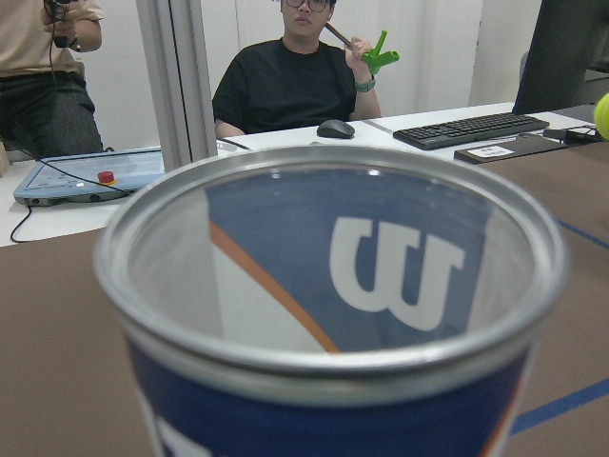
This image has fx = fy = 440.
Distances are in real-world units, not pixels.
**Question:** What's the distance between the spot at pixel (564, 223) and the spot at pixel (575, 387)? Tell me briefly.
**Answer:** roughly 276 millimeters

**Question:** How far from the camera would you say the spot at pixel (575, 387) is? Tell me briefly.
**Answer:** Roughly 310 millimeters.

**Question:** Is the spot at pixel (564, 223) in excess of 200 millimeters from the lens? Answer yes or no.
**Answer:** yes

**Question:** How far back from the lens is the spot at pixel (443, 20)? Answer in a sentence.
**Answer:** The spot at pixel (443, 20) sits about 2254 millimeters away.

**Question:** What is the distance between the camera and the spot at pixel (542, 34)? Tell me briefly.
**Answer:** About 784 millimeters from the camera.

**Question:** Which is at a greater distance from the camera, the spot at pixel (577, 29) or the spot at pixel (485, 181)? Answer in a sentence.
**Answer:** That would be the spot at pixel (577, 29).

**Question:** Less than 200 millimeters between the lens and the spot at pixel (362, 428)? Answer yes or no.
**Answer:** yes

